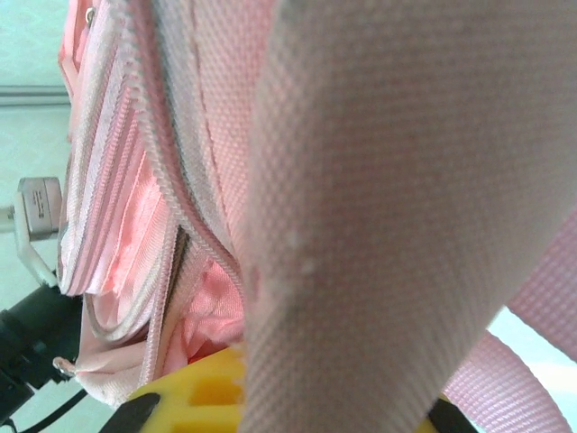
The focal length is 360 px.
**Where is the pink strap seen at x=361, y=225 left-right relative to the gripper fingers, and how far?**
Right: 0.4 inches.

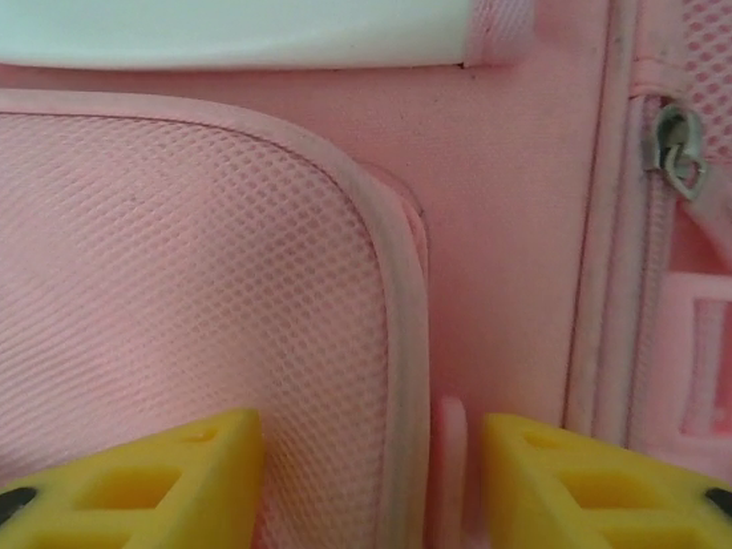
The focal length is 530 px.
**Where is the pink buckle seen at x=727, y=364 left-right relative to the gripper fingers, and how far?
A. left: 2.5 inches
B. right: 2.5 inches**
B.

